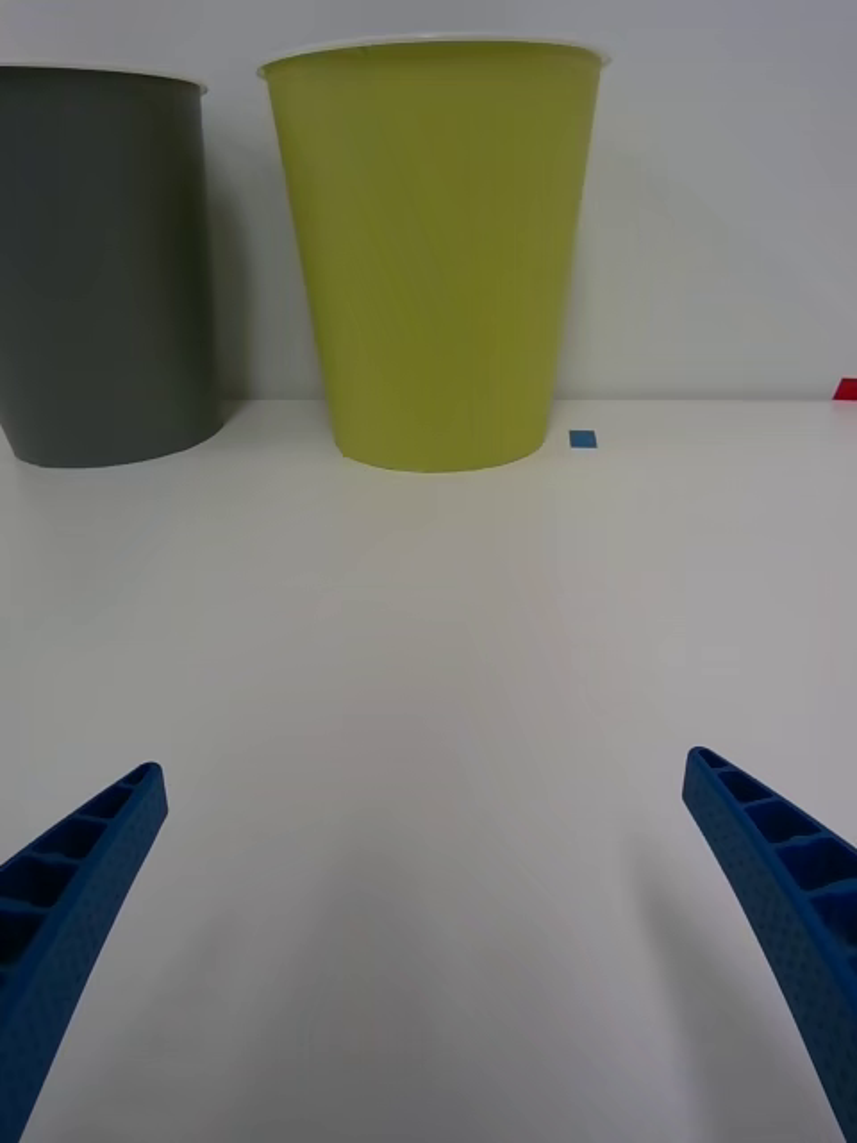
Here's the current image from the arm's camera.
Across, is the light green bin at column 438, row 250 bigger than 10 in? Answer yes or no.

no

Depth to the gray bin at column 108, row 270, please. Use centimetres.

43.7

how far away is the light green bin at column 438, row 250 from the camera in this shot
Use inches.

15.3

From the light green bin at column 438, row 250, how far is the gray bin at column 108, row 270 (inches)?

8.4

